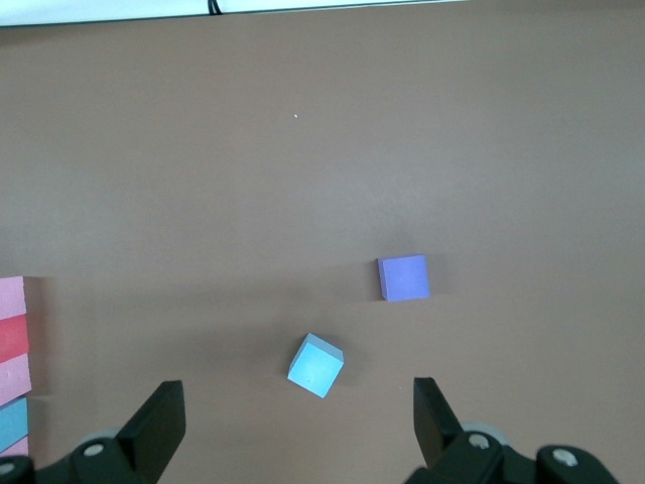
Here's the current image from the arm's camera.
Question: How far left or right should I steer the arm to line up with the stray light blue cube at pixel 316,365?
Answer: right by 3 mm

Question: If we only count the gripper's forward direction, how far is the stray light blue cube at pixel 316,365 from the fingertips?
(1) 370 mm (2) 262 mm
Answer: 1

